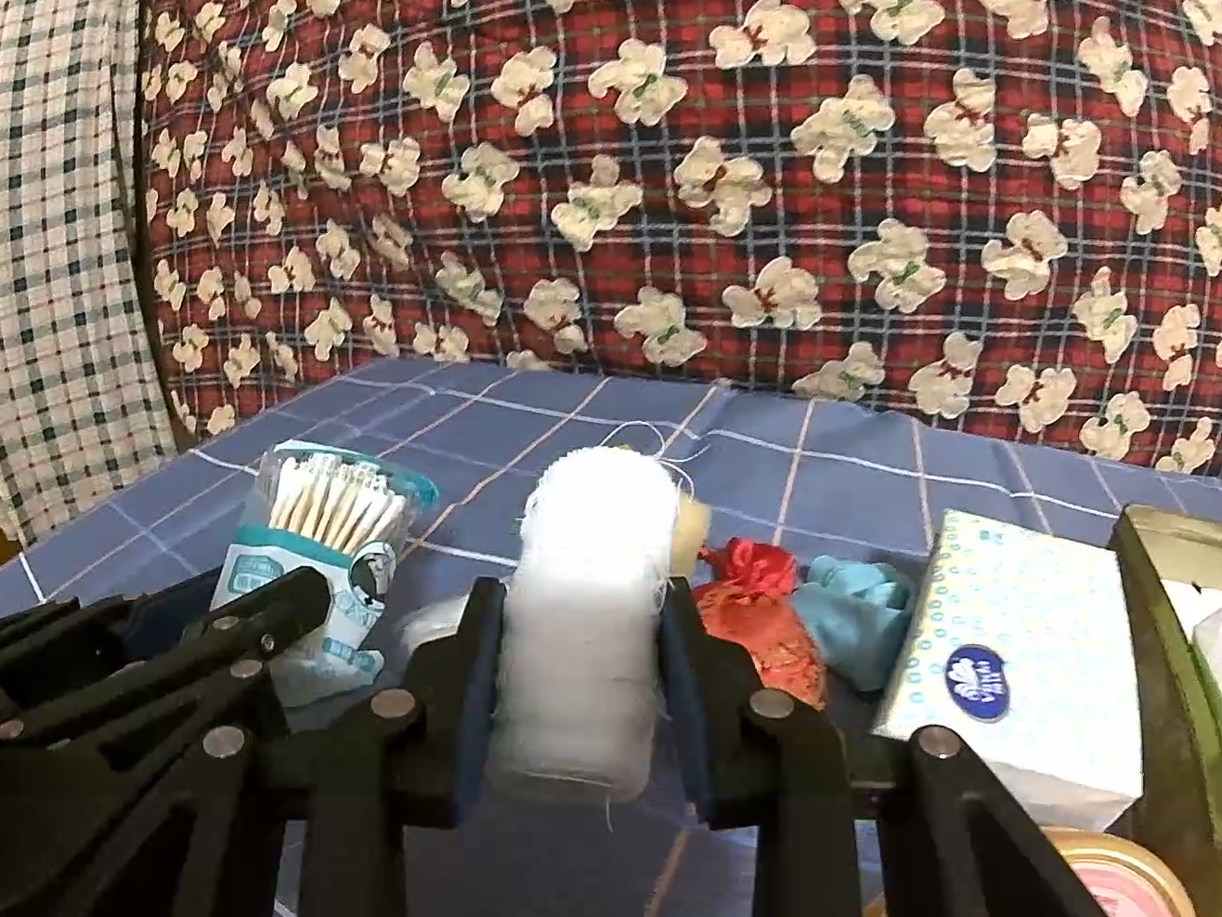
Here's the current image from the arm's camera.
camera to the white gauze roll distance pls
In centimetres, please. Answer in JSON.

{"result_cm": 9.8}

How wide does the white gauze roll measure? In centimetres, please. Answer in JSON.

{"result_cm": 3.0}

